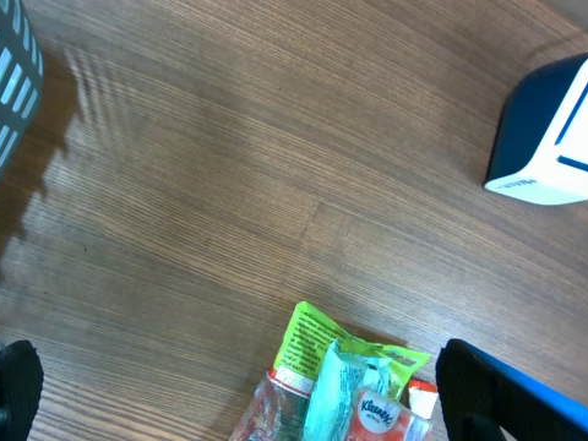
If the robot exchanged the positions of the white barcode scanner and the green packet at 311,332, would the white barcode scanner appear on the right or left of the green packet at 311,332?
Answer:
left
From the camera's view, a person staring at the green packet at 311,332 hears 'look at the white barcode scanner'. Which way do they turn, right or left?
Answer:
right
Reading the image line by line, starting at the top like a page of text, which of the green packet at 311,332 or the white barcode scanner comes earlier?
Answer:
the white barcode scanner
